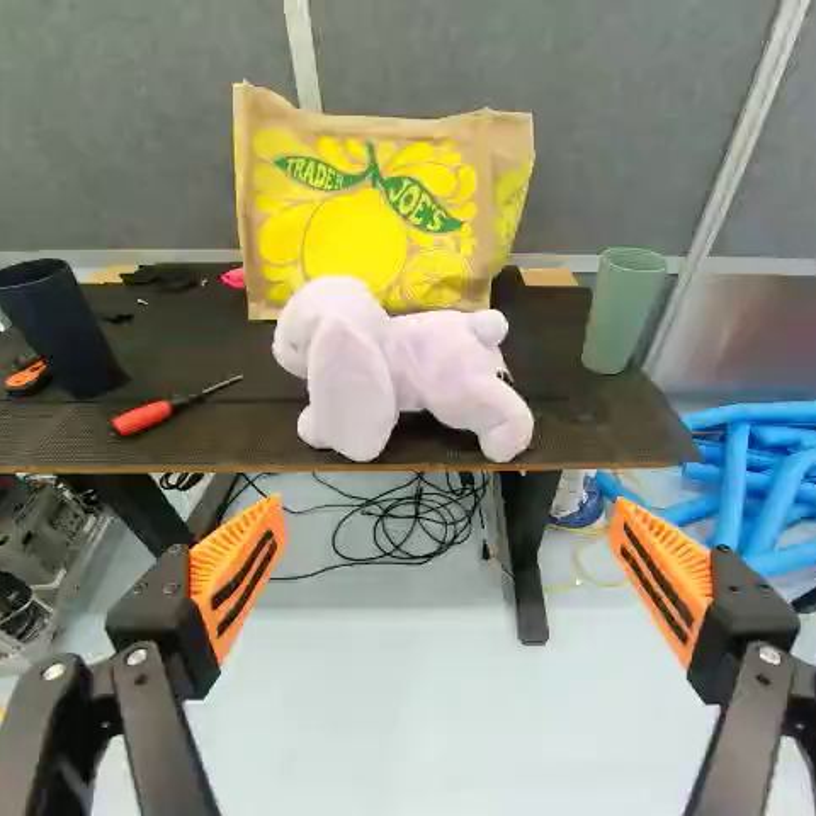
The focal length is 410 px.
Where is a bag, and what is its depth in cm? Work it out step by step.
Pixel: (405, 204)
Endpoints: (237, 201), (526, 195)
Size in the image = √((526 − 237)² + (201 − 195)²) = 289 px
True size ≈ 44.8 cm
Depth = focal length × true size ÷ size in the image = 410 × 44.8 ÷ 289 = 63.6 cm
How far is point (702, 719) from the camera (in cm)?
80.1
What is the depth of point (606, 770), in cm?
74.1
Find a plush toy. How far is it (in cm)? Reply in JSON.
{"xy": [371, 366], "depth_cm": 39.7}
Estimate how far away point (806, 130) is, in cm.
79.5
